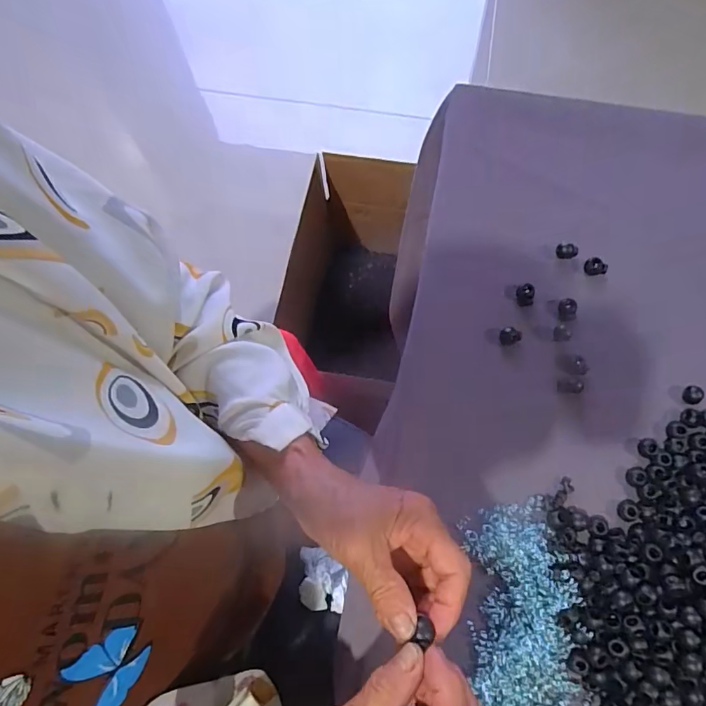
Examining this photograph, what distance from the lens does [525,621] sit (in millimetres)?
327

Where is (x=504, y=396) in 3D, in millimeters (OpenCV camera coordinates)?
(134, 40, 403)

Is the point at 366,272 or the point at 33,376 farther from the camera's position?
the point at 366,272

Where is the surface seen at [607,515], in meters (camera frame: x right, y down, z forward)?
(0.208, 0.133, 0.355)

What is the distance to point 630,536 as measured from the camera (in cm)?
34.1

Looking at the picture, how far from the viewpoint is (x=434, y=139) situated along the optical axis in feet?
1.731

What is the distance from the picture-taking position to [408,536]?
0.845 feet

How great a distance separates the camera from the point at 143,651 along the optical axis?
0.251m

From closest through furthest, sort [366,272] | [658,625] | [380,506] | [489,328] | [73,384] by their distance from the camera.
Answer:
[73,384], [380,506], [658,625], [489,328], [366,272]

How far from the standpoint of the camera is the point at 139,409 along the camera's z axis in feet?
0.843

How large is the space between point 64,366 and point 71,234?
67mm

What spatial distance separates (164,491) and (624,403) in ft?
1.197

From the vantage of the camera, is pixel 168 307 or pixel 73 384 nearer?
pixel 73 384

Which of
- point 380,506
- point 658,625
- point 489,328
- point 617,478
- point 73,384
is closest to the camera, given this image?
point 73,384

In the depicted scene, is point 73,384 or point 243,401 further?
point 243,401

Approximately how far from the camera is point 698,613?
295mm

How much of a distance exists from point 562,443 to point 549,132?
0.974 ft

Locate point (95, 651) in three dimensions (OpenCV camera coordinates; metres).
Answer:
(-0.127, 0.149, 0.227)

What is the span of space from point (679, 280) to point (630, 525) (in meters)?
0.270

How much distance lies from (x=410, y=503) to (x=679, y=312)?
40.5cm

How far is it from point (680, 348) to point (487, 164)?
0.926 ft

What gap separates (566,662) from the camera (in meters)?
0.317

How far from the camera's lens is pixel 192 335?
1.103ft
